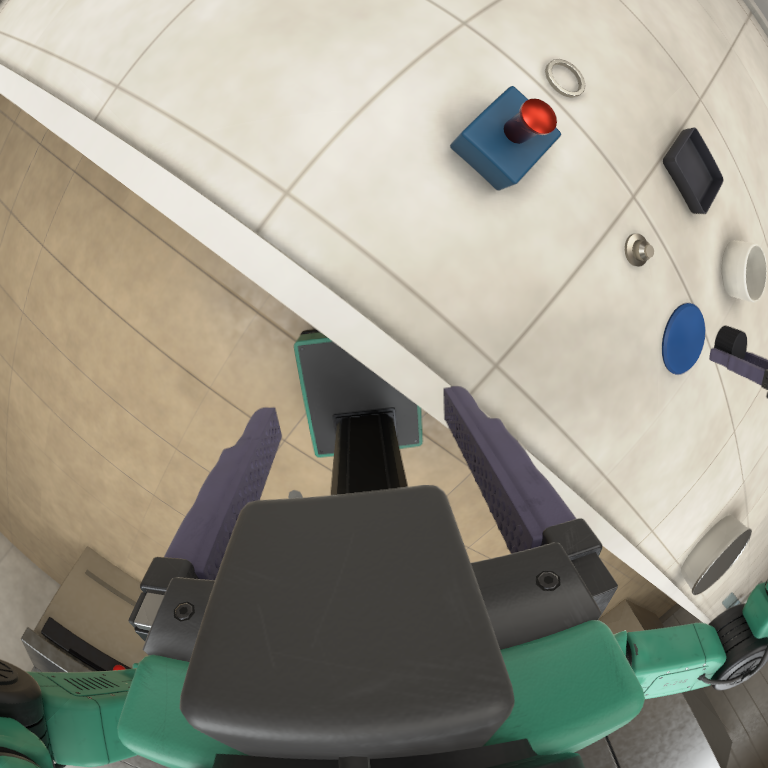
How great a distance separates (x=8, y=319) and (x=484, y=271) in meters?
2.342

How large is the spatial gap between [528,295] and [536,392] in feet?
0.404

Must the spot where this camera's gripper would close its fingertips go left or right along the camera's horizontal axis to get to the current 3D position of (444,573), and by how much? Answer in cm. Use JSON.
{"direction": "right", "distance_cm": 1.8}

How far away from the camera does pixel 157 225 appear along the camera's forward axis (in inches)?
43.11

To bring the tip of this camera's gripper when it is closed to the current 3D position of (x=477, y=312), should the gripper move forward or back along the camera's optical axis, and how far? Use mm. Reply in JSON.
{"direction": "forward", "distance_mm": 201}

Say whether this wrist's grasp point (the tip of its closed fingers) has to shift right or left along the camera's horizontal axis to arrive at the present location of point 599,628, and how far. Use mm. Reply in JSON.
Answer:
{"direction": "right", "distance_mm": 46}

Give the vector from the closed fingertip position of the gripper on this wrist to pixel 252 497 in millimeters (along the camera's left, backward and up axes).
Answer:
(36, 53, -27)

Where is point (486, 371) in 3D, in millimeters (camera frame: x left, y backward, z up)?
(-119, -395, 15)

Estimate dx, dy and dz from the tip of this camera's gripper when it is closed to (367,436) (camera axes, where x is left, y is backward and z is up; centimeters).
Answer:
(3.8, -86.8, -14.3)

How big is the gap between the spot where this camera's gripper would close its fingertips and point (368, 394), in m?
0.994

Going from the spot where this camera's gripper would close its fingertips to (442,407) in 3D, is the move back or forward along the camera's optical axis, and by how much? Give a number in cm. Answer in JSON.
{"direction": "forward", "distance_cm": 22.3}

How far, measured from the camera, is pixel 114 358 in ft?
4.164

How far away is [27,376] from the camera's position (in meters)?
1.237

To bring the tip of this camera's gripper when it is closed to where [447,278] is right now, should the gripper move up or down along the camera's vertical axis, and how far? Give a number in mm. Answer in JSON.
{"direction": "up", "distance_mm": 125}

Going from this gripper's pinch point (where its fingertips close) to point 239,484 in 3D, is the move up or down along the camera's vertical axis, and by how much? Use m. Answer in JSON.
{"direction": "down", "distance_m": 0.019}

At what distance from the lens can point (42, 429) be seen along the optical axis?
135.6 cm

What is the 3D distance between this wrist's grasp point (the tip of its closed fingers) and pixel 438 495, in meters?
0.122

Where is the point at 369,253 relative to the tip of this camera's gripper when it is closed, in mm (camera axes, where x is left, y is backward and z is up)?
(3, -171, 147)

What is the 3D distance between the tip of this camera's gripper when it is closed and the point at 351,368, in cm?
96.3

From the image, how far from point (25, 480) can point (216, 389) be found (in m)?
1.969
